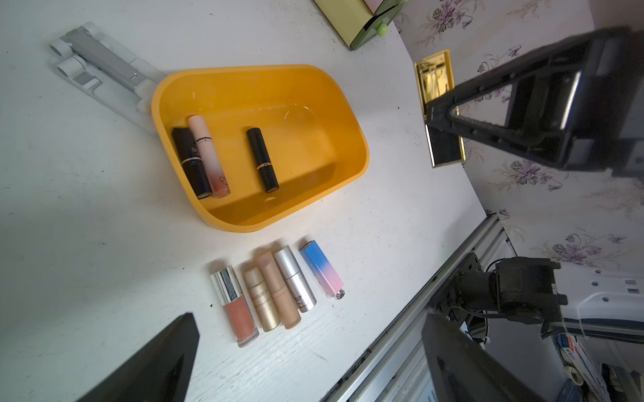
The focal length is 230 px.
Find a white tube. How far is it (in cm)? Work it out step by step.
Location: (213, 168)
Edges: (194, 115), (223, 196)
Size in pixels = √((223 − 194)² + (196 − 115)²) = 86 px
Physical size ≈ 9.3 cm
Depth = focal length × physical size / size in pixels = 230 × 9.3 / 86 = 24.9 cm
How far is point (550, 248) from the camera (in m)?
0.580
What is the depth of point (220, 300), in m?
0.229
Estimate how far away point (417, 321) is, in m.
0.375
